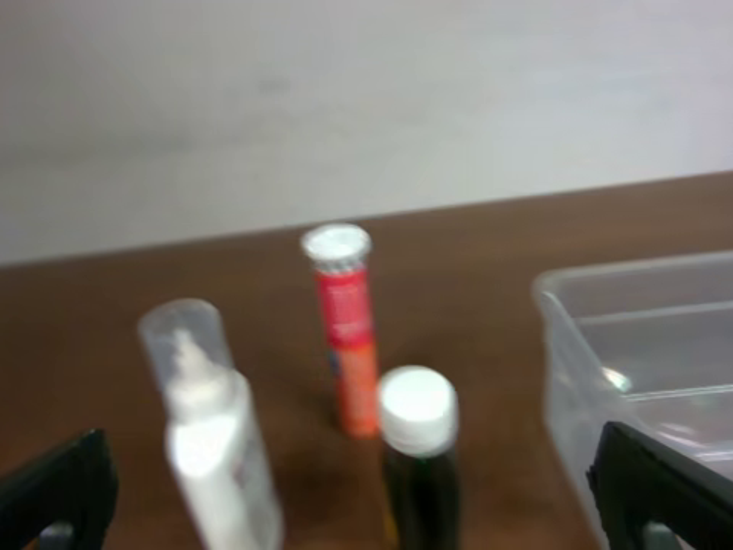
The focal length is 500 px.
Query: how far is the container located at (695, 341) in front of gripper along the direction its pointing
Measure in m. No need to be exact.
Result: Around 0.19 meters to go.
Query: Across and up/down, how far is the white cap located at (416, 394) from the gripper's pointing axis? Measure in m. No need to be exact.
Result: To line the gripper up with the white cap located at (416, 394) in its own frame, it should move 0.02 meters to the right and 0.05 meters down.
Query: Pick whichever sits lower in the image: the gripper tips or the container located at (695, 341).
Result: In the image, the gripper tips appear lower than the container located at (695, 341).
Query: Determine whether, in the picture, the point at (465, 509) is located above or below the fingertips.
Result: In the picture, the point at (465, 509) is below the fingertips.
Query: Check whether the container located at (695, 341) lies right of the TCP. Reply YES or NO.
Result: YES
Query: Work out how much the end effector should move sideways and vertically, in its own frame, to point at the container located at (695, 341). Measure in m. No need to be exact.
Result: The sideways and vertical offset from the gripper's axis to the container located at (695, 341) is 0.21 meters to the right and 0.10 meters down.
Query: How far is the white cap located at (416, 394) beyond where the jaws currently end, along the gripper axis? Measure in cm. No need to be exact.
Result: 8 centimeters from the fingertips.
